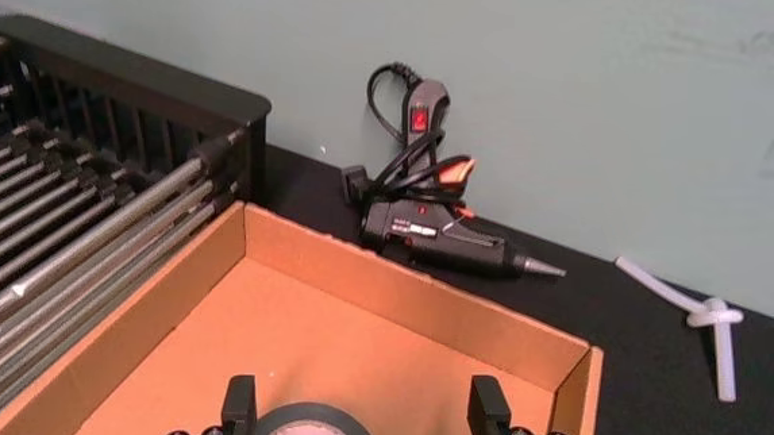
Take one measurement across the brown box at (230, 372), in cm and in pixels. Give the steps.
Physical size ≈ 23.7 cm
Opposite edges: (28, 388), (591, 346)
Apparent size = √((591 - 28)² + (388 - 346)²) = 565 px
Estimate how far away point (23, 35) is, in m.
0.332
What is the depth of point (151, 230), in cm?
24.4
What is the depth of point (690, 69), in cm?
26.5
